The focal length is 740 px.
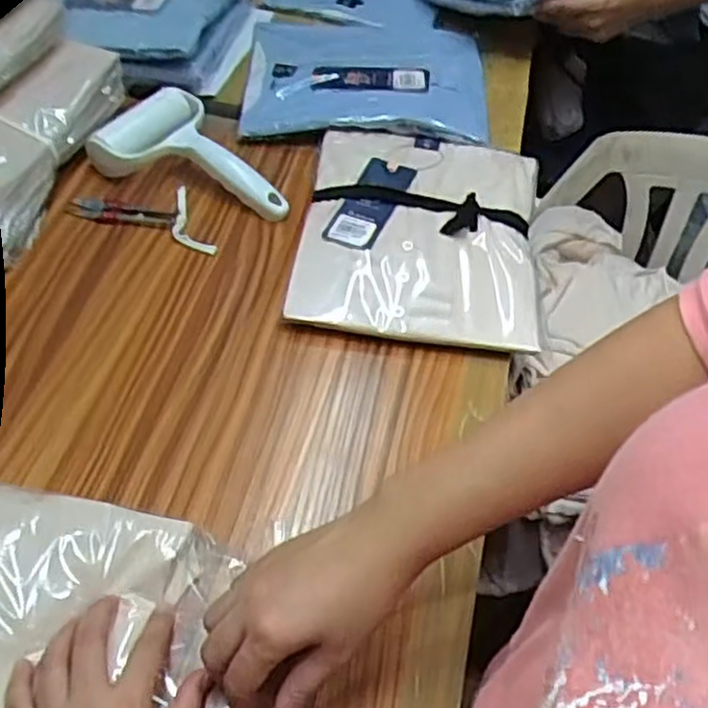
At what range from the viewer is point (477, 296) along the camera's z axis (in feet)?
1.987

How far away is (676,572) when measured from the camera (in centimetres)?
19.8

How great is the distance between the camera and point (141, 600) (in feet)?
1.469

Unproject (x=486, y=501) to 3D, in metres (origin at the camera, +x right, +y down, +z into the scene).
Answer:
(0.068, 0.075, 0.377)

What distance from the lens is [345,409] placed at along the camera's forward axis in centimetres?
56.2

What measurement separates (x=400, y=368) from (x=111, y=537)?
0.253 metres

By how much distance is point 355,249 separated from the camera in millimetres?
624

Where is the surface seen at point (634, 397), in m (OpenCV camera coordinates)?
(0.136, 0.021, 0.358)

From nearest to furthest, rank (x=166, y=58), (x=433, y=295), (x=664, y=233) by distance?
(x=433, y=295) < (x=166, y=58) < (x=664, y=233)

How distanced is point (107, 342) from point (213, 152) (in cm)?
20.0

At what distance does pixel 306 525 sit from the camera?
0.505 metres

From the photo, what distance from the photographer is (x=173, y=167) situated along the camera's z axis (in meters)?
0.691

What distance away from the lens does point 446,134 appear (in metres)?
0.743

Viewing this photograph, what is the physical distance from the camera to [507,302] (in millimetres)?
602

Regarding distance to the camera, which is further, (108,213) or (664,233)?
(664,233)

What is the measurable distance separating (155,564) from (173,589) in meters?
0.019

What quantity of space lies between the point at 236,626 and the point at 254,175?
16.34 inches

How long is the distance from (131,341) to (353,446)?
0.217 m

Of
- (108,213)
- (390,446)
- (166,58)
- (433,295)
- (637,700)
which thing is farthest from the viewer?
(166,58)

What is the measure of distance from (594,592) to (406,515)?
6.96 inches

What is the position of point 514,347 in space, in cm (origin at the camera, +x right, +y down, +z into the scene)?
(12.8, -0.5, 59.0)

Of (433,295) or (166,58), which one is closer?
(433,295)

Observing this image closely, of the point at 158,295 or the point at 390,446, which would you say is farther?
the point at 158,295
